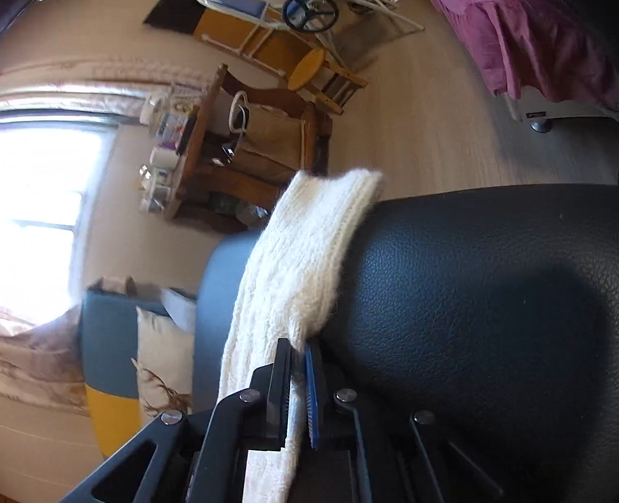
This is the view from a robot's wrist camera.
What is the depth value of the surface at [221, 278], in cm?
Roughly 28.8 cm.
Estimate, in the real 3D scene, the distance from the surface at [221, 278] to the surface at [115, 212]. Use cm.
Roughly 101.1 cm.
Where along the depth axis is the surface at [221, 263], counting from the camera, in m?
Roughly 0.303 m.
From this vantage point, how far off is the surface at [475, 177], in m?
Roughly 0.533 m.
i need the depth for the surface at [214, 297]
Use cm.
Roughly 29.9 cm.
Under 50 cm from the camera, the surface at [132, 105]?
No.
